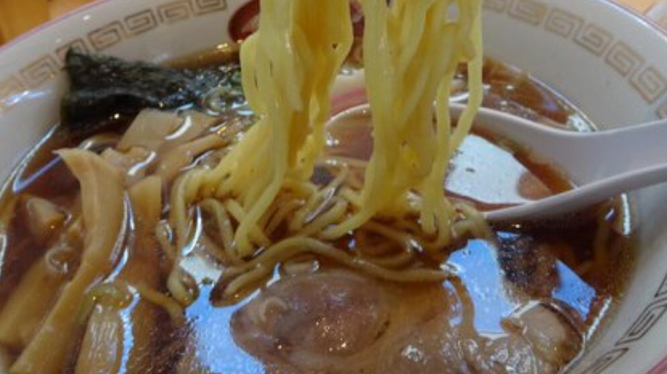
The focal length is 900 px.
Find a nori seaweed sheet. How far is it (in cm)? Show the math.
Pixel: (132, 87)
Opposite edges: (65, 95), (238, 77)
Span in pixels = sqrt((238 - 65)^2 + (95 - 77)^2) = 174 px
Physical span: about 8.1 cm
Depth = focal length * physical span / span in pixels = 900 * 8.1 / 174 = 41.9 cm
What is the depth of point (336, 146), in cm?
40.9
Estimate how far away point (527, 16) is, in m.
0.408
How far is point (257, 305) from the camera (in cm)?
33.8
